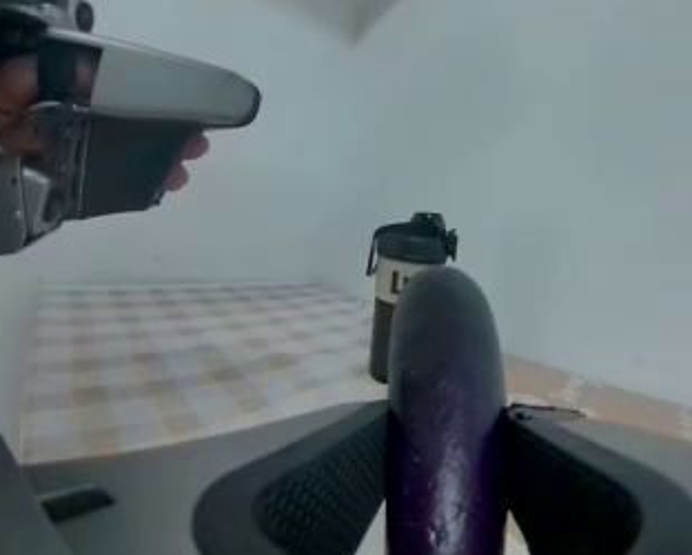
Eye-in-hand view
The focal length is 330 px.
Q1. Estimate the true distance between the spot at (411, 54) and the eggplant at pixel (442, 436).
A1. 32.4 inches

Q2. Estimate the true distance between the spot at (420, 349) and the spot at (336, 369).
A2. 13.5 inches

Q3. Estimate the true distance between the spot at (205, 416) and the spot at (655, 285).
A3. 22.6 inches

